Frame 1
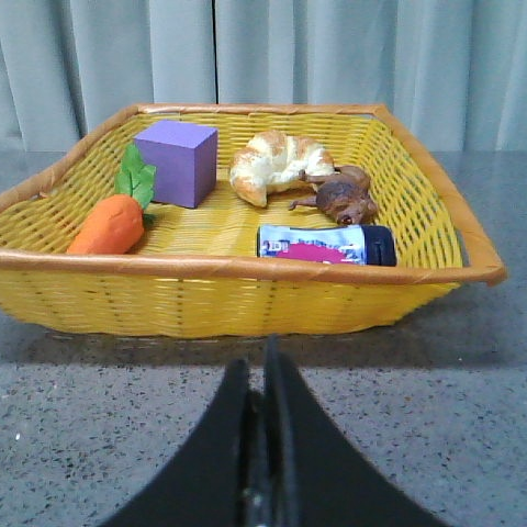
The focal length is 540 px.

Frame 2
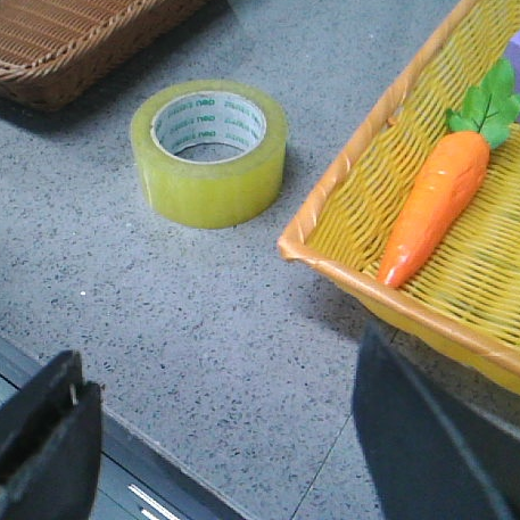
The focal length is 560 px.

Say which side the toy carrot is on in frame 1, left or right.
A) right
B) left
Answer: B
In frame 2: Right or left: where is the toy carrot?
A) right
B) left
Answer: A
